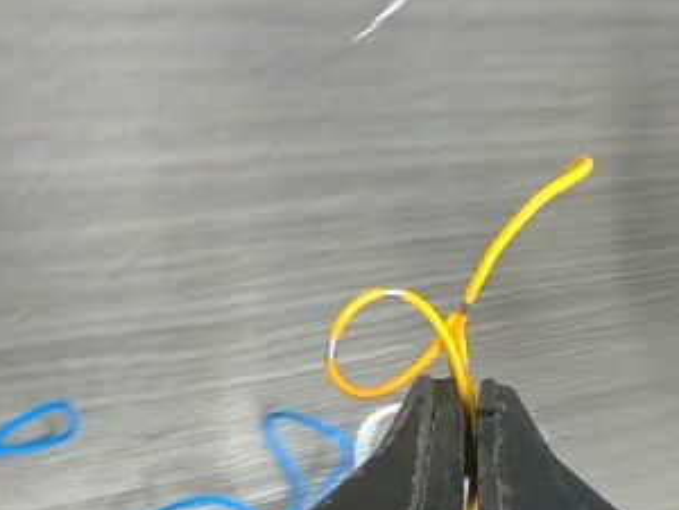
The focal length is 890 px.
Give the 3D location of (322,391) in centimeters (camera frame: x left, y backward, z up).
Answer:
(0.5, -28.7, -4.3)

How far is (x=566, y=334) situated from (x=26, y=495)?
18.1cm

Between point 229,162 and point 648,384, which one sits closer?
point 229,162

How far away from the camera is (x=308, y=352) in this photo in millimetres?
286

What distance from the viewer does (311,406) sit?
0.285 metres

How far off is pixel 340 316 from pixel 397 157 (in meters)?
0.056

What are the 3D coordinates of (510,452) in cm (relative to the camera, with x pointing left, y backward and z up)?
(-2.0, -10.4, -2.4)

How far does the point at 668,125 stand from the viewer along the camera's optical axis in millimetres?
333

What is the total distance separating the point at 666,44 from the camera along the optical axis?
334 millimetres

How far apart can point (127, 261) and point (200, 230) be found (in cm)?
2.3

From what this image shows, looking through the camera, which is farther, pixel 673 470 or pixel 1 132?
pixel 673 470

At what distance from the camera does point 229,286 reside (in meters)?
0.280

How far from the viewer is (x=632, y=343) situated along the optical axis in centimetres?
32.3

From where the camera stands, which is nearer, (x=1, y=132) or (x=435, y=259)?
(x=1, y=132)

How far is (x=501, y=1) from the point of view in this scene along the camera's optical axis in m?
0.313

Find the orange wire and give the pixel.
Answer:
(442,323)

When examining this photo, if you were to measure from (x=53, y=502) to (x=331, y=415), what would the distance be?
83mm

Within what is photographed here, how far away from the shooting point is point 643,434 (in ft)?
1.060
